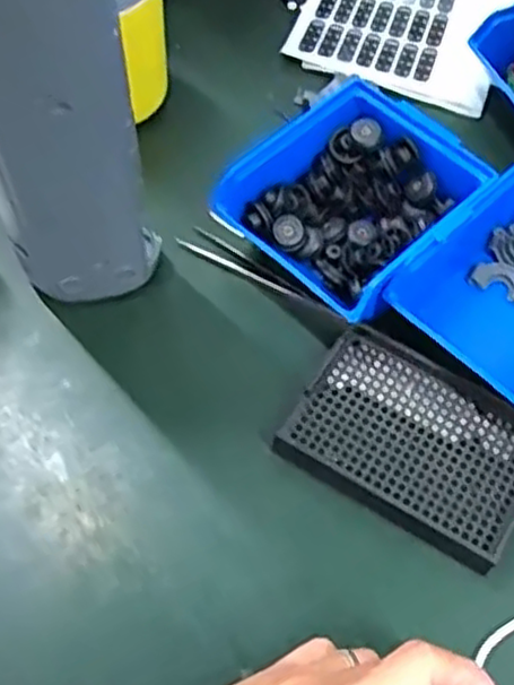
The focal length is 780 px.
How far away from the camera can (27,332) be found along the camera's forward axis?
49.0cm

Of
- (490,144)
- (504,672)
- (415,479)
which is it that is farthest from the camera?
(490,144)

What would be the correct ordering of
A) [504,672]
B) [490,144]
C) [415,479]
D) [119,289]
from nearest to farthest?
[504,672] → [415,479] → [119,289] → [490,144]

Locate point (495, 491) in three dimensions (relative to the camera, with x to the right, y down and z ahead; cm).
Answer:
(13.1, 8.2, 42.2)

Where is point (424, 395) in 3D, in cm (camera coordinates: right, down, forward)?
(9.8, 3.1, 45.2)

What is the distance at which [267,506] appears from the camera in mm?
427

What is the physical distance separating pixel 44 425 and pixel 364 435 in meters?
0.18

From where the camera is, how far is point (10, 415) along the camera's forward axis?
1.495 ft

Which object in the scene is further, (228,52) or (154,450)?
(228,52)

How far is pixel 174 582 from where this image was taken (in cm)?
42.3

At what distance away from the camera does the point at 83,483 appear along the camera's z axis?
43.7cm

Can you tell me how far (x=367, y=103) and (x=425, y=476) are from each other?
246mm

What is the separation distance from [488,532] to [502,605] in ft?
0.12

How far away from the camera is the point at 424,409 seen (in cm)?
44.8

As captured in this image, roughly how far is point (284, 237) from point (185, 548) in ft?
0.66

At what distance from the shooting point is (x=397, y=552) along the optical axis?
1.363 ft

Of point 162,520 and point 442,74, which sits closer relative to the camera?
point 162,520

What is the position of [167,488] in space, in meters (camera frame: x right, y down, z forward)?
(-0.048, 0.080, 0.430)

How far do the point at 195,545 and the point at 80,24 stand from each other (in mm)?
266

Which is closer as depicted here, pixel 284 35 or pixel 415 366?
pixel 415 366

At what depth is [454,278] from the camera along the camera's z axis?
1.636ft

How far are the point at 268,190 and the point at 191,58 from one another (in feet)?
0.63

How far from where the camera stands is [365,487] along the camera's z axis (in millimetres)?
427
